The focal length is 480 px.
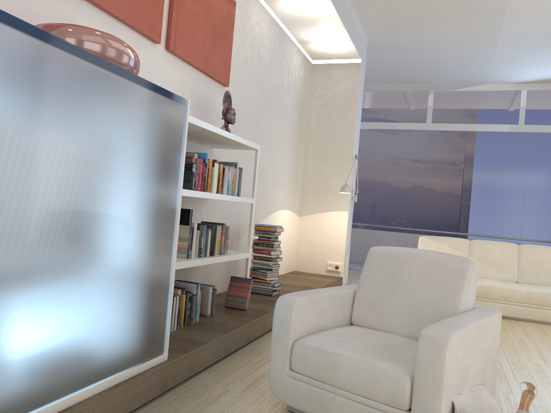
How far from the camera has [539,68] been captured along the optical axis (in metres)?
7.44

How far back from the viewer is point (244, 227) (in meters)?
5.08

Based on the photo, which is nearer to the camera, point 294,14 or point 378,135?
point 294,14

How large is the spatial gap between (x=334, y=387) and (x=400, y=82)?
763 centimetres

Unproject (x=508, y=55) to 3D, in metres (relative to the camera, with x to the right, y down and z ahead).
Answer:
(3.43, -2.23, 7.01)

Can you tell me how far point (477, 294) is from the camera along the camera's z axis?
18.2 ft

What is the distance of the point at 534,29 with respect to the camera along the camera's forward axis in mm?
6046

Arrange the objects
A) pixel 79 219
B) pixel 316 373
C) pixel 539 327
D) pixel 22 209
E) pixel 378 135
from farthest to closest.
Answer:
pixel 378 135 > pixel 539 327 > pixel 316 373 > pixel 79 219 > pixel 22 209

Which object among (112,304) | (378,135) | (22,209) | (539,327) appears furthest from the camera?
(378,135)

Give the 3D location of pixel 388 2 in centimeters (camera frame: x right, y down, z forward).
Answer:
(134, -242, 565)

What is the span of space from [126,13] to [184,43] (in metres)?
0.70

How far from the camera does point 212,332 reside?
10.5 feet

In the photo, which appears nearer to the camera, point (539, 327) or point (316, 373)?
point (316, 373)

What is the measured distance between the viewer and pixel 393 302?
2.67 metres

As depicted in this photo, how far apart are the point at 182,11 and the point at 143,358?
2533 millimetres

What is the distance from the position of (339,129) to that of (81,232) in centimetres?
529

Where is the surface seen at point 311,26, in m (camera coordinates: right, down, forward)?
(0.43, -2.15, 5.68)

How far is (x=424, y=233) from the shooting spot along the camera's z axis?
14778 mm

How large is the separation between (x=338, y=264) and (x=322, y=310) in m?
4.11

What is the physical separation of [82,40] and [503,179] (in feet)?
26.2

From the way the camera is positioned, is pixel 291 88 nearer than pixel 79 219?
No

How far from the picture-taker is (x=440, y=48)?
6.99 m

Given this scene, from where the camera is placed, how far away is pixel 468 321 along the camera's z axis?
218cm
